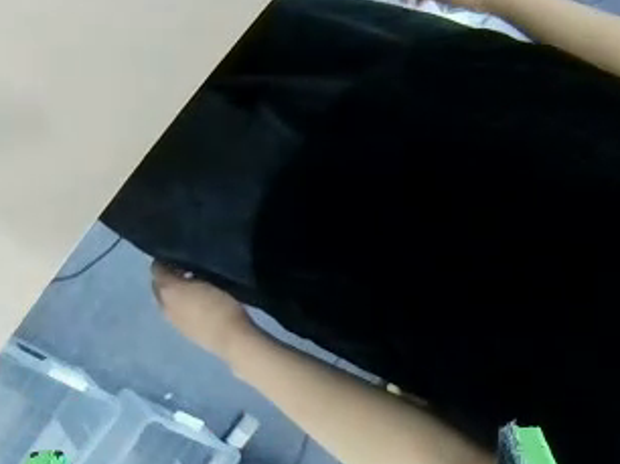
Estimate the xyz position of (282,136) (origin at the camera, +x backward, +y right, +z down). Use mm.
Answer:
(-647, -24, -84)

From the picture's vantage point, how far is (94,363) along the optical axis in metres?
1.69

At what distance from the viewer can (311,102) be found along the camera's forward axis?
0.64 m

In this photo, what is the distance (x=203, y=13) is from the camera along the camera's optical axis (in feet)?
1.84

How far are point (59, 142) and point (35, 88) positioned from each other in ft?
0.16

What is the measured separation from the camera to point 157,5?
53.5cm

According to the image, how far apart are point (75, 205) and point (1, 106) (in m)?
0.10

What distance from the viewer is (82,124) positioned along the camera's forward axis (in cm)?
53.4

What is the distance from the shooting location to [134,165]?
575 mm

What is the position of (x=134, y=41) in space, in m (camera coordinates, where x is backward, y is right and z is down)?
(-0.536, -0.131, -0.145)

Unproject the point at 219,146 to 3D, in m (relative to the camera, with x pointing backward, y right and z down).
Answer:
(-0.678, -0.083, -0.079)

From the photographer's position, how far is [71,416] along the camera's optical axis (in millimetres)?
1640

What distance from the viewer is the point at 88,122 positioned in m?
0.54

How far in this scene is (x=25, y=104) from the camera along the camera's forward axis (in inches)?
19.73
